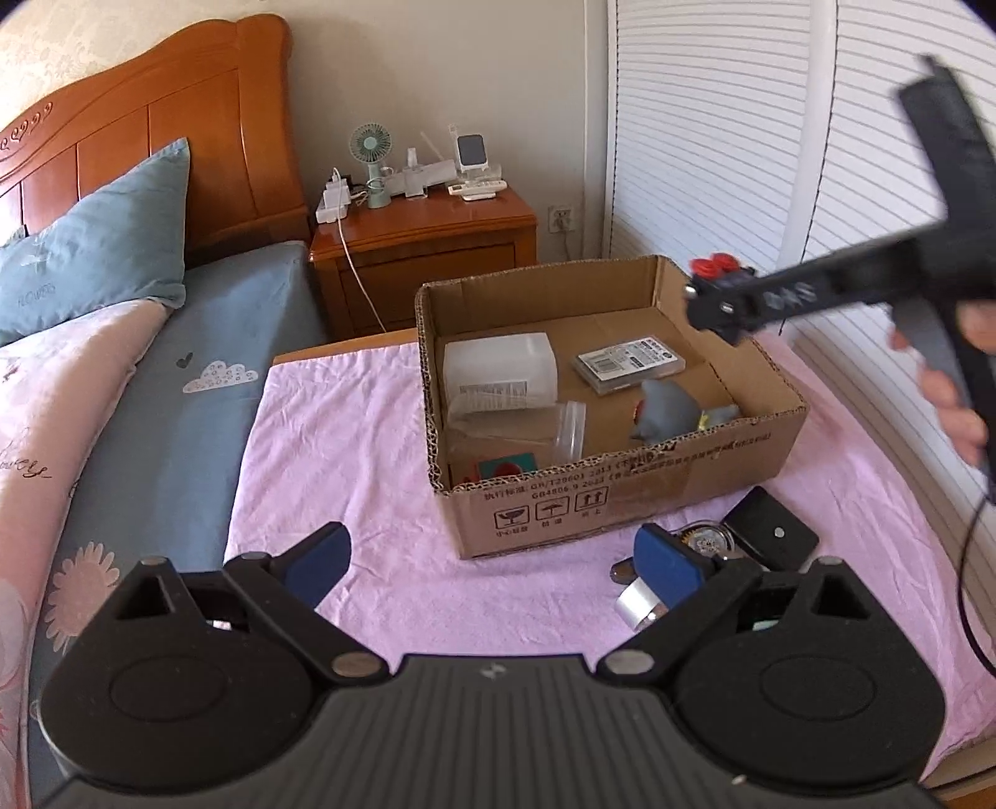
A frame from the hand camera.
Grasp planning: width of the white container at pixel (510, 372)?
About 80 millimeters.
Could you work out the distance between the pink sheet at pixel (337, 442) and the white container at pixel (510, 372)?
Straight line: 156 millimeters.
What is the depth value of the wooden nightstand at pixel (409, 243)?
It's roughly 863 millimeters from the lens.
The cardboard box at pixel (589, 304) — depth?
Close to 454 millimeters.
